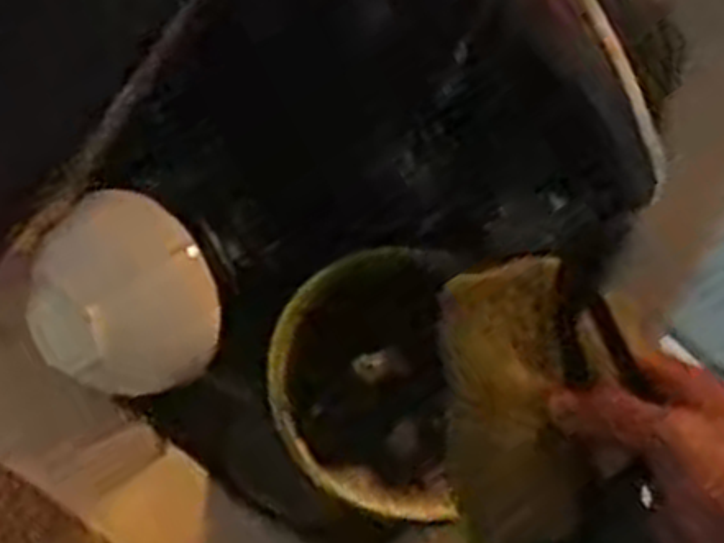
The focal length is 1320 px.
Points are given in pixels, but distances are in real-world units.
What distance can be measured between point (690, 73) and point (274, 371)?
332mm

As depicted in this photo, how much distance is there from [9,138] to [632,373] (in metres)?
0.384

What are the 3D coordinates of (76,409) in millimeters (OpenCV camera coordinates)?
(-157, 75, 725)

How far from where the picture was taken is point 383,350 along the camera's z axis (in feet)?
2.338

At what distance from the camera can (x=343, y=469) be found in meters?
0.700

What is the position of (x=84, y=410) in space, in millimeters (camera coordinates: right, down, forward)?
(-152, 76, 726)

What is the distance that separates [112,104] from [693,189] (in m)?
0.377

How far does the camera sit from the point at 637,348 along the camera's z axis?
60.8 cm

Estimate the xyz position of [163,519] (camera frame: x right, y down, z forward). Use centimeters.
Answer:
(-10.9, 13.4, 72.7)

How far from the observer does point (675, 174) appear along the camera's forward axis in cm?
86.2

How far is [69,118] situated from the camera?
30.18 inches

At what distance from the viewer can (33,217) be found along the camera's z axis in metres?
0.742

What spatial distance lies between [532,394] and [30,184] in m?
0.338

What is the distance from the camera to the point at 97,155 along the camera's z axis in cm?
77.1

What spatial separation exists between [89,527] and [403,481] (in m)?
0.171

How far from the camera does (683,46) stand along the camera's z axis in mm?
832

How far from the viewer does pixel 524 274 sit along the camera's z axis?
1.939 ft

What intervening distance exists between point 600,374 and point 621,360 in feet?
0.041
